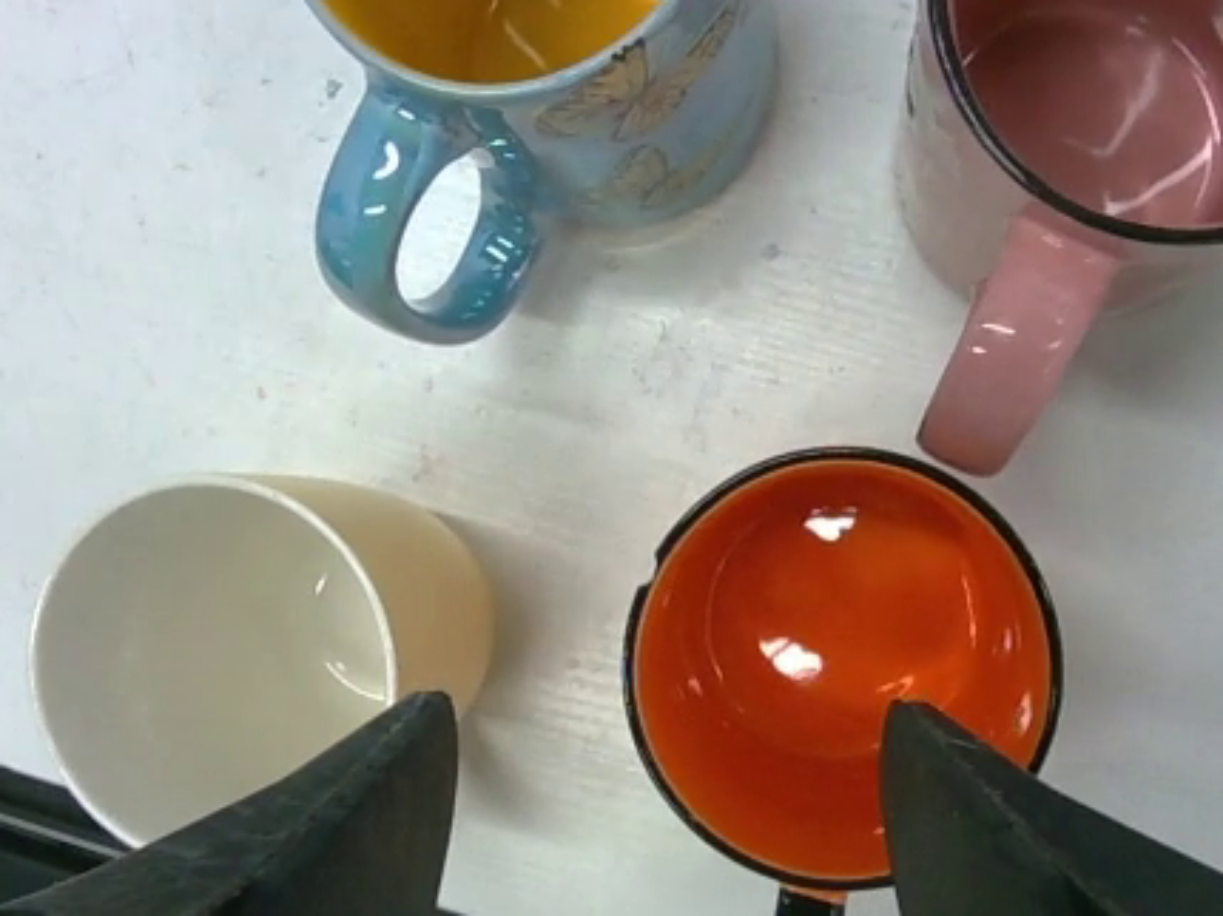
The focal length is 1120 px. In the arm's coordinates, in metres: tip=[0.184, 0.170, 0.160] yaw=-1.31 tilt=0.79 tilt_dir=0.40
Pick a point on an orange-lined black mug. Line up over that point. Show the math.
Orange-lined black mug: at (843, 650)
Where the gripper would land: (758, 596)
Gap right in the picture ≈ 0.023 m
Gap up in the picture ≈ -0.014 m
Picture right, in the arm's axes = (cos(yaw), sin(yaw)) = (cos(-1.31), sin(-1.31)) = (0.258, -0.966)
Picture up, in the arm's axes = (-sin(yaw), cos(yaw)) = (0.966, 0.258)
Move = gap right × picture right + gap up × picture up = 0.023 × (0.258, -0.966) + (-0.014) × (0.966, 0.258) = (-0.008, -0.026) m
Goal = tip + move = (0.184, 0.170) + (-0.008, -0.026) = (0.176, 0.144) m
Length of the move = √((-0.008)² + (-0.026)²) = 0.027 m
Lined up already (within 0.02 m)? 0.027 ≥ 0.02, so no
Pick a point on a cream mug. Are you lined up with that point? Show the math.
Cream mug: at (243, 650)
Where the gripper would land: (758, 596)
Gap right in the picture ≈ -0.131 m
Gap up in the picture ≈ -0.014 m
Picture right, in the arm's axes = (cos(yaw), sin(yaw)) = (cos(-1.31), sin(-1.31)) = (0.258, -0.966)
Picture up, in the arm's axes = (-sin(yaw), cos(yaw)) = (0.966, 0.258)
Move = gap right × picture right + gap up × picture up = -0.131 × (0.258, -0.966) + (-0.014) × (0.966, 0.258) = (-0.047, 0.123) m
Goal = tip + move = (0.184, 0.170) + (-0.047, 0.123) = (0.137, 0.293) m
Length of the move = √((-0.047)² + 0.123²) = 0.132 m
Lined up (within 0.02 m)? 0.132 ≥ 0.02, so no
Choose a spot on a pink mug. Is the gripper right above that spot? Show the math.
Pink mug: at (1207, 69)
Where the gripper would land: (758, 596)
Gap right in the picture ≈ 0.108 m
Gap up in the picture ≈ 0.130 m
Picture right, in the arm's axes = (cos(yaw), sin(yaw)) = (cos(-1.31), sin(-1.31)) = (0.258, -0.966)
Picture up, in the arm's axes = (-sin(yaw), cos(yaw)) = (0.966, 0.258)
Move = gap right × picture right + gap up × picture up = 0.108 × (0.258, -0.966) + 0.130 × (0.966, 0.258) = (0.153, -0.071) m
Goal = tip + move = (0.184, 0.170) + (0.153, -0.071) = (0.337, 0.099) m
Length of the move = √(0.153² + (-0.071)²) = 0.169 m
Lined up (within 0.02 m)? 0.169 ≥ 0.02, so no
